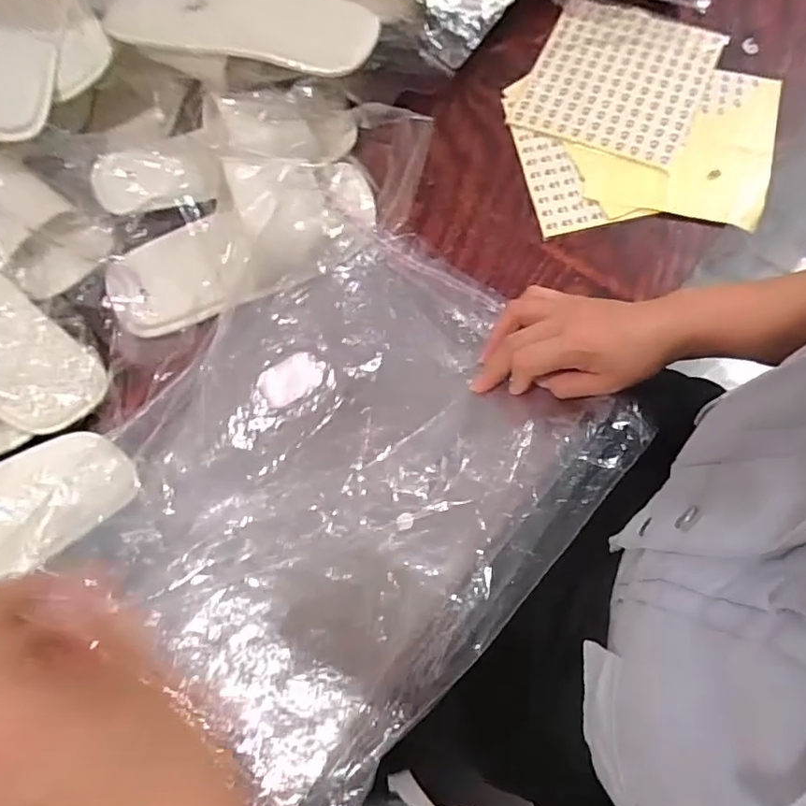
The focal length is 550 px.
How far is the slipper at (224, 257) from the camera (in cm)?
44.6
